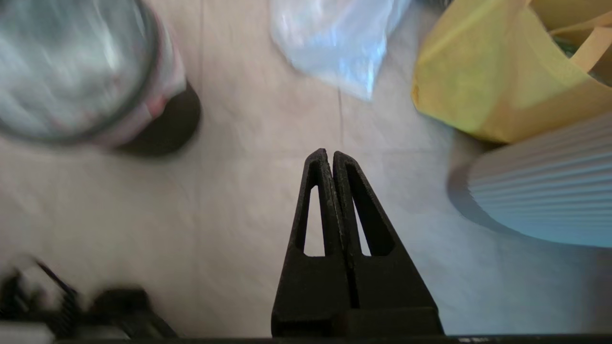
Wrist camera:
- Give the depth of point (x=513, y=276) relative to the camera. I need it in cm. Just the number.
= 59.1
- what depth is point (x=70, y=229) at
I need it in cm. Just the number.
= 60.9
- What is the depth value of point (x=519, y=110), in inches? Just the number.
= 16.9
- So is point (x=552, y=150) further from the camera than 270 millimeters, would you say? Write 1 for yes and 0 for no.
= 1
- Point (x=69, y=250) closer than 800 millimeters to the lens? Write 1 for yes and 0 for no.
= 1
